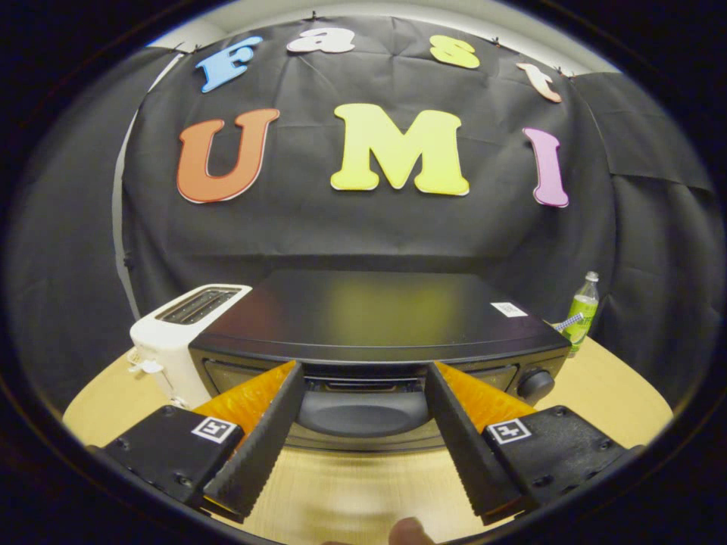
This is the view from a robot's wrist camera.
I want the one farther from the camera, the white toaster at (180, 341) or the round knob at (535, 384). Answer: the white toaster
I want the one farther from the camera, the spot at (342, 237) or the small white sticker at (509, 309). Answer: the spot at (342, 237)
I want the one farther from the camera, the oven at (377, 318) or the spot at (453, 157). Answer: the spot at (453, 157)
I want the one farther from the camera, the spot at (232, 395) or the spot at (503, 200). Answer: the spot at (503, 200)
I want the one farther from the camera, the spot at (466, 126) or the spot at (539, 294). Answer: the spot at (539, 294)
Checking: how far is the small white sticker at (509, 309) from the spot at (342, 237)? Answer: roughly 16.2 inches
distance from camera to the spot at (523, 213)? Answer: roughly 21.9 inches
